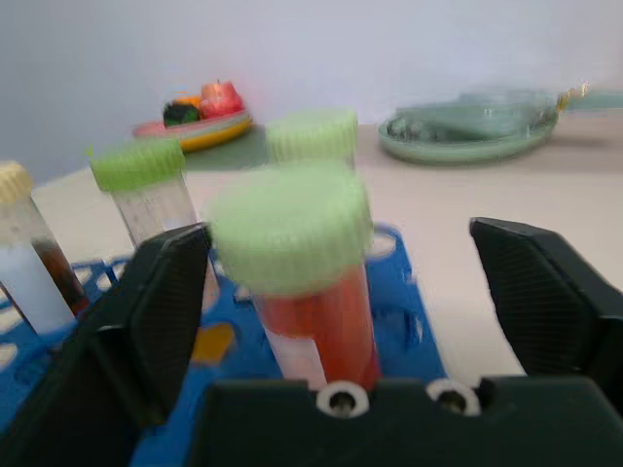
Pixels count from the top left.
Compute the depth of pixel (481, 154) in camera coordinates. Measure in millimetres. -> Approx. 373 millimeters.
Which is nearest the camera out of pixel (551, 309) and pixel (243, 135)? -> Pixel (551, 309).
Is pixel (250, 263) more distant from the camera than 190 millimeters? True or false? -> False.
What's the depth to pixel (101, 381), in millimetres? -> Approx. 60 millimeters.
